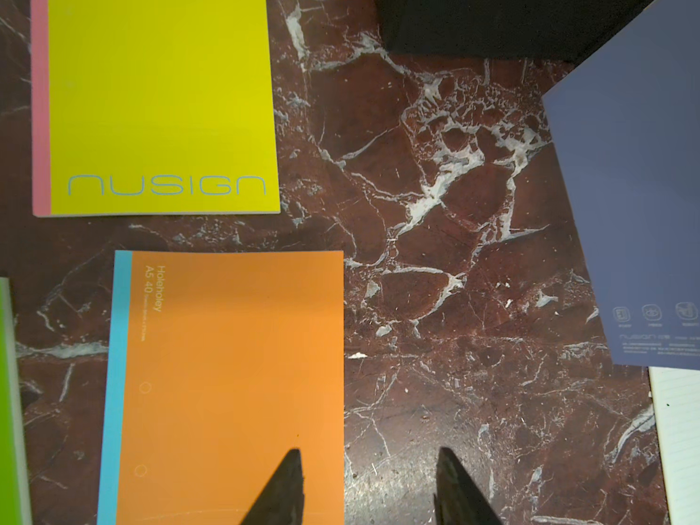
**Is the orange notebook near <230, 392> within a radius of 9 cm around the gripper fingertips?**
no

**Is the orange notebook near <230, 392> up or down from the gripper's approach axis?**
down

